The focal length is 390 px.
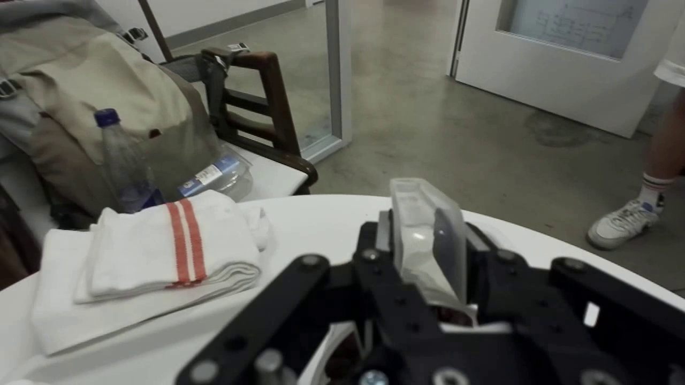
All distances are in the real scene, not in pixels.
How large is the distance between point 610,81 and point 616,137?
29.1cm

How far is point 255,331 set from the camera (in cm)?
9.4

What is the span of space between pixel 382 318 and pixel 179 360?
325 millimetres

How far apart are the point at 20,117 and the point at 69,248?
0.415 m

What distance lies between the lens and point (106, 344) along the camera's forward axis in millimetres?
342

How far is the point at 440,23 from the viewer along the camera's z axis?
11.584 feet

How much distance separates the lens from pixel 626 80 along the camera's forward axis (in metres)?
1.942

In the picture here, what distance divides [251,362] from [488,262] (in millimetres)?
77

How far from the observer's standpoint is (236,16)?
8.836ft

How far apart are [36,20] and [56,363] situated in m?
0.661

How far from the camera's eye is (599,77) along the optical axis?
80.07 inches

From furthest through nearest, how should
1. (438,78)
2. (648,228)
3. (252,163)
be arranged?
(438,78)
(648,228)
(252,163)

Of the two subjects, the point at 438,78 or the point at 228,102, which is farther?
the point at 438,78

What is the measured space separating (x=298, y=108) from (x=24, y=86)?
1.644 metres

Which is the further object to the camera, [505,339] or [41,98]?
[41,98]

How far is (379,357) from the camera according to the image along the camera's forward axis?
0.292 feet

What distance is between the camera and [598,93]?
2.074m

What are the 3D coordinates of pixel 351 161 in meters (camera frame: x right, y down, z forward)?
(0.049, -0.155, 1.948)

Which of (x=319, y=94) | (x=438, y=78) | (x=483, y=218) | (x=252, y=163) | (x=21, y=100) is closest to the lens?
(x=483, y=218)

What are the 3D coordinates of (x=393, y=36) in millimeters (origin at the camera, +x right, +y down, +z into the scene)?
(437, -1337, 3354)

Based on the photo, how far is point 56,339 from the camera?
0.330 m

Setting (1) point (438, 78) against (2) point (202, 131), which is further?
(1) point (438, 78)

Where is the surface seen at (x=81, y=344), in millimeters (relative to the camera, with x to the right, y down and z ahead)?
(-225, 131, 339)
